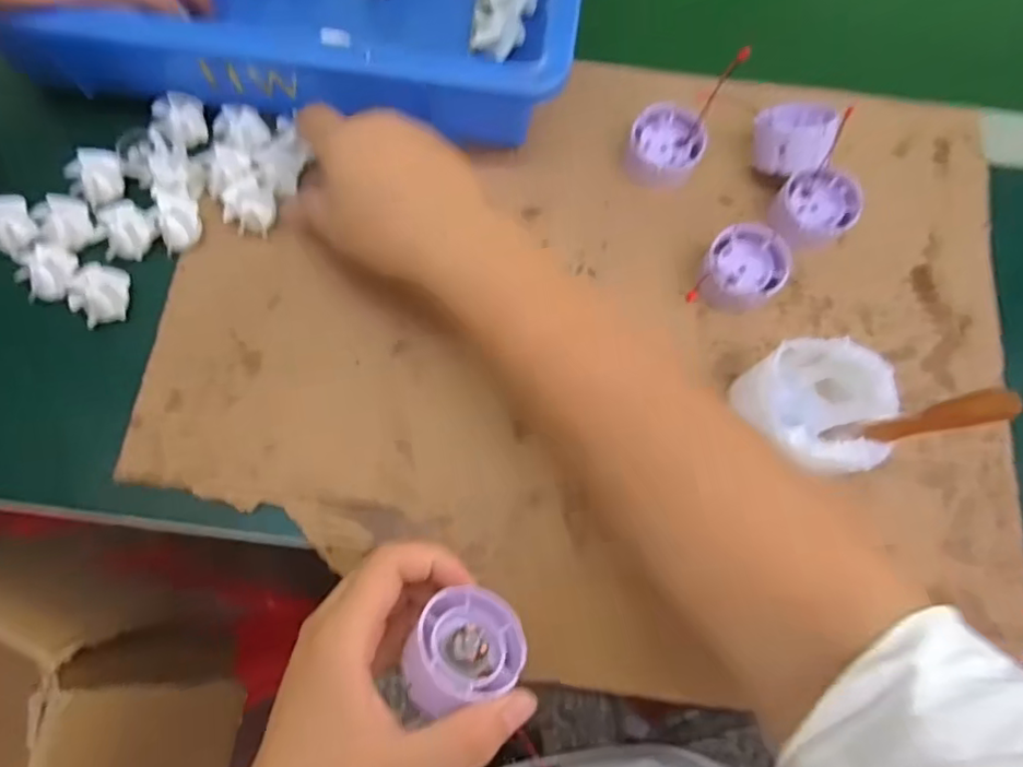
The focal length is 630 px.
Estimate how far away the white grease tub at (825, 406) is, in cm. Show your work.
Opposite edges: (728, 401), (900, 401)
True size ~ 9.2 cm
Apparent size = 900 - 728 = 172 px
Distance = focal length * true size / apparent size = 630 * 9.2 / 172 = 33.7 cm
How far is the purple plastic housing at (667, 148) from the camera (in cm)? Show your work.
Opposite edges: (627, 143), (707, 143)
True size ~ 5.2 cm
Apparent size = 707 - 627 = 80 px
Distance = focal length * true size / apparent size = 630 * 5.2 / 80 = 41.0 cm
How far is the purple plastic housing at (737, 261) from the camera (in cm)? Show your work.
Opposite edges: (700, 266), (792, 265)
True size ~ 5.6 cm
Apparent size = sqrt((792 - 700)**2 + (266 - 265)**2) = 92 px
Distance = focal length * true size / apparent size = 630 * 5.6 / 92 = 38.3 cm
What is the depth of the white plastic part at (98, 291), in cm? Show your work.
Opposite edges: (96, 262), (96, 327)
True size ~ 3.9 cm
Apparent size = 327 - 262 = 65 px
Distance = focal length * true size / apparent size = 630 * 3.9 / 65 = 37.8 cm
